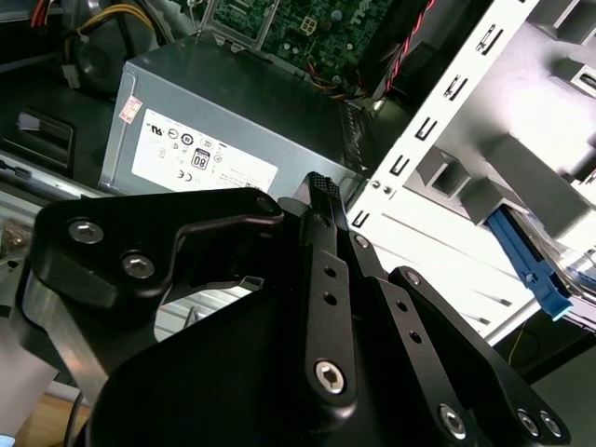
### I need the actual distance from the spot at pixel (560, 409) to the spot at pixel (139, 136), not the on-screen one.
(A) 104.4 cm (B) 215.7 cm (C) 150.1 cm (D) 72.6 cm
(B) 215.7 cm

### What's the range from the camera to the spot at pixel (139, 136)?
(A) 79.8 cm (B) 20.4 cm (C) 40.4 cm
(B) 20.4 cm

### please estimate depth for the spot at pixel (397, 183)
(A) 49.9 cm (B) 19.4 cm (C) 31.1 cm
(B) 19.4 cm

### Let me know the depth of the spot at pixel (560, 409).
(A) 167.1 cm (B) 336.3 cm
(A) 167.1 cm

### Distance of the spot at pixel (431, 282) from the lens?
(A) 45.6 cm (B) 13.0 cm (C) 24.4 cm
(A) 45.6 cm

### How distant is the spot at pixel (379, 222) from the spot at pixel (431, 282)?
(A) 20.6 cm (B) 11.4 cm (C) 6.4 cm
(B) 11.4 cm

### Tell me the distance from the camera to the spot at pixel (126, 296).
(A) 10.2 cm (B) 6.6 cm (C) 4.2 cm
(B) 6.6 cm

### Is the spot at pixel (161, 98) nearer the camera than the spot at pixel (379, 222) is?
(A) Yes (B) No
(A) Yes

